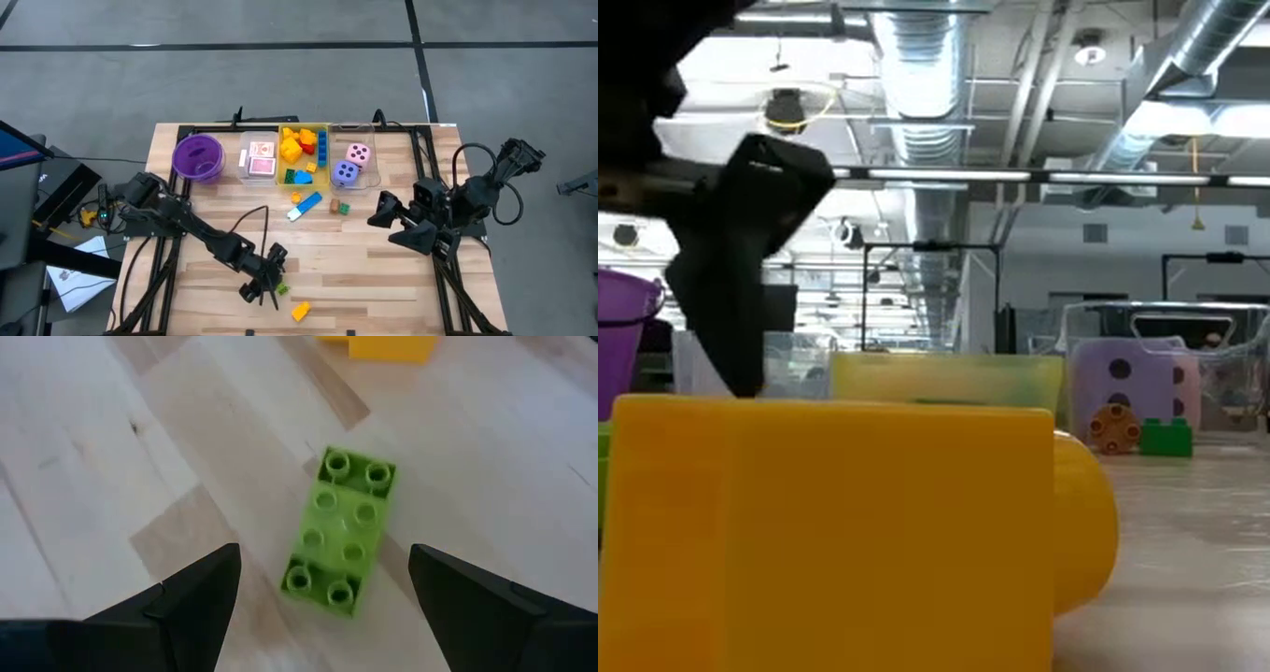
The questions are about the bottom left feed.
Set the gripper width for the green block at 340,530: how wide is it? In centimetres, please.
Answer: 3.2 cm
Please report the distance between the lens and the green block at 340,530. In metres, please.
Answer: 0.121 m
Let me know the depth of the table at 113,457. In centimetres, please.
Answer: 16.2 cm
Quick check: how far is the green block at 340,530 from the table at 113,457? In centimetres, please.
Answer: 12.9 cm
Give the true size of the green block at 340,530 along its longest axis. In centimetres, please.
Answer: 6.2 cm
